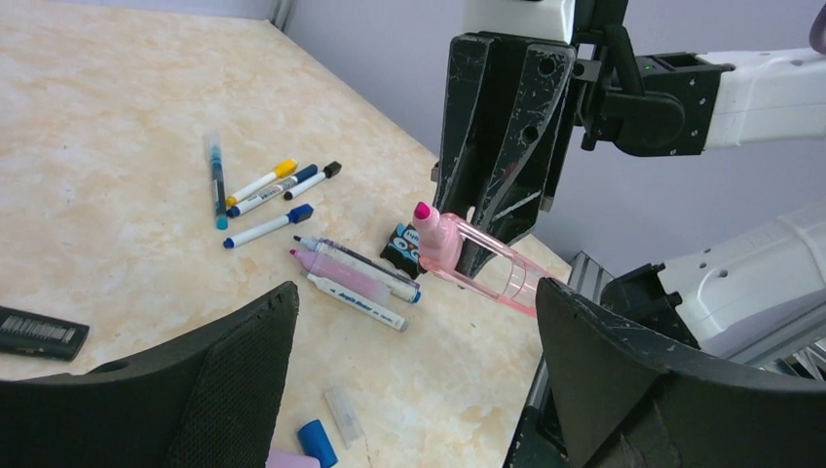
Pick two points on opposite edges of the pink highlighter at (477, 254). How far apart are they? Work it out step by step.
Real size ≈ 2.8 cm
Opposite edges: (464, 287), (486, 234)
Apparent size = √((486 − 464)² + (287 − 234)²) = 57 px
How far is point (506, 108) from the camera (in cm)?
22.6
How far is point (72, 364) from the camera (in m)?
0.25
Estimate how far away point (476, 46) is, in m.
0.21
